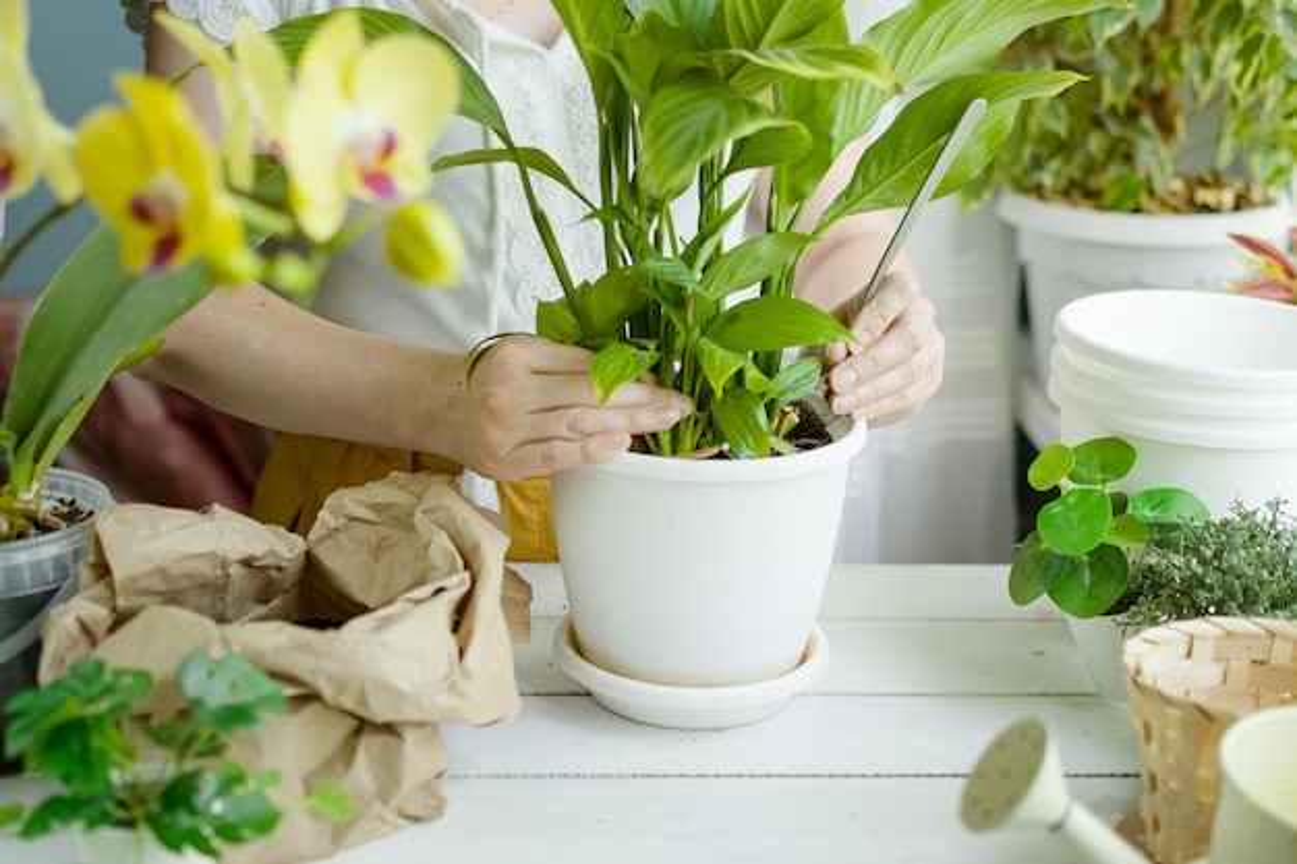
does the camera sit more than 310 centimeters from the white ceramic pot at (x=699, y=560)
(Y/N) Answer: N
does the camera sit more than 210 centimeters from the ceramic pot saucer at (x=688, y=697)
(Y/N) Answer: N
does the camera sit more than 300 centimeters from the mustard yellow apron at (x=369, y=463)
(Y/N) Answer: N
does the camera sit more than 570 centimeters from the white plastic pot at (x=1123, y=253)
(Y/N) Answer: N
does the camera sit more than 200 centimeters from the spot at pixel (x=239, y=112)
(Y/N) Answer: N
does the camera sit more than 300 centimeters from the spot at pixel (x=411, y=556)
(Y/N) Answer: N
